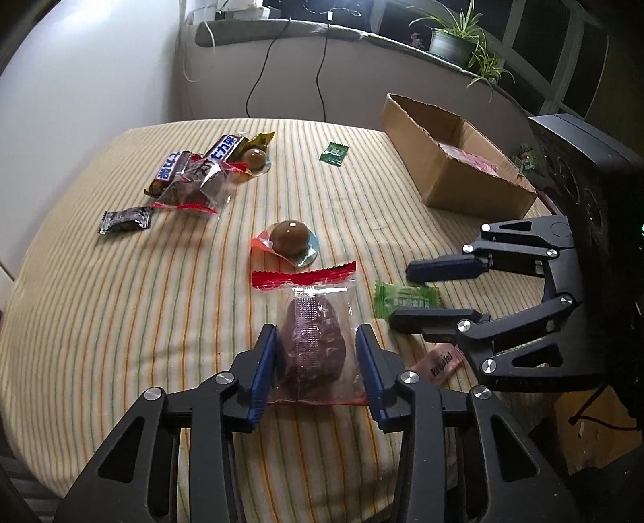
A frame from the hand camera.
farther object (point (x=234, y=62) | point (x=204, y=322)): point (x=234, y=62)
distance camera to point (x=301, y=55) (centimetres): 44.8
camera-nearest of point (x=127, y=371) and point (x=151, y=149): point (x=127, y=371)
